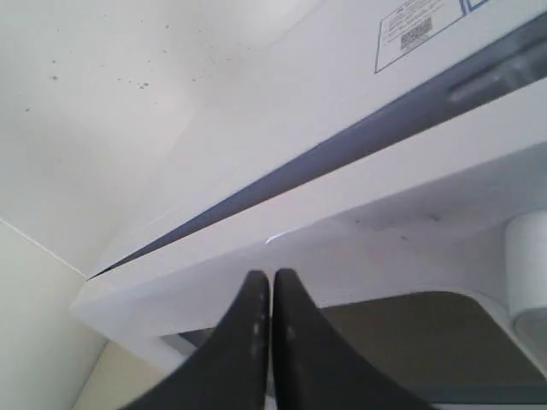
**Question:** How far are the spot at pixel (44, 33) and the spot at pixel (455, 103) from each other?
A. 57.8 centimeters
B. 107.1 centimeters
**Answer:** A

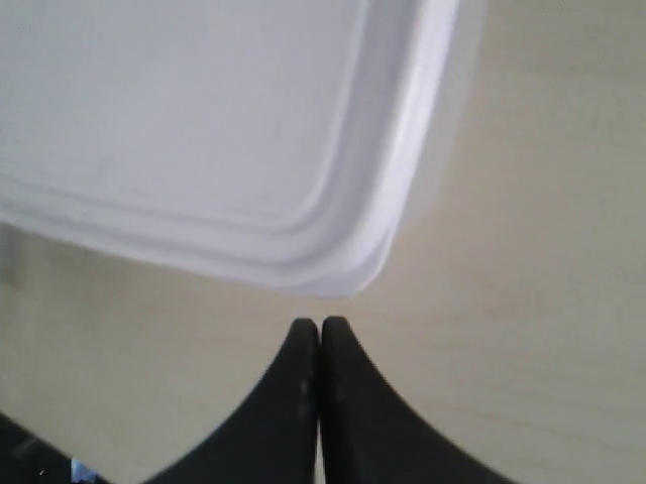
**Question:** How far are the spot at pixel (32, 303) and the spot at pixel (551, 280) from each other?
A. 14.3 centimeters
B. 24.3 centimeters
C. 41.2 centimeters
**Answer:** B

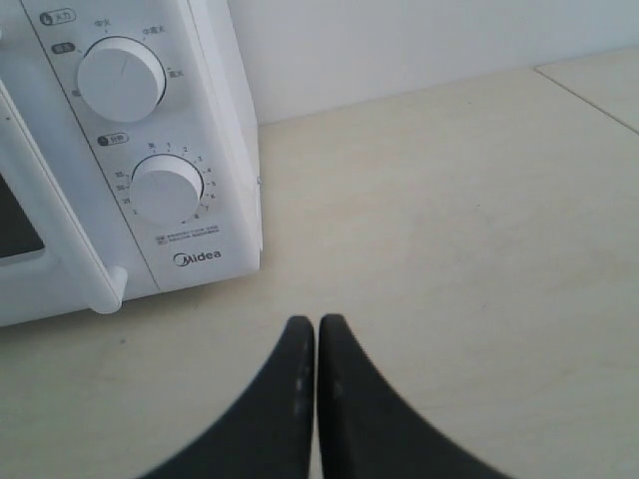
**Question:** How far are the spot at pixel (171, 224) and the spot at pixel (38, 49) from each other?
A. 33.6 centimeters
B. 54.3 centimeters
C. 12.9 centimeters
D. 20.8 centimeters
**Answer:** C

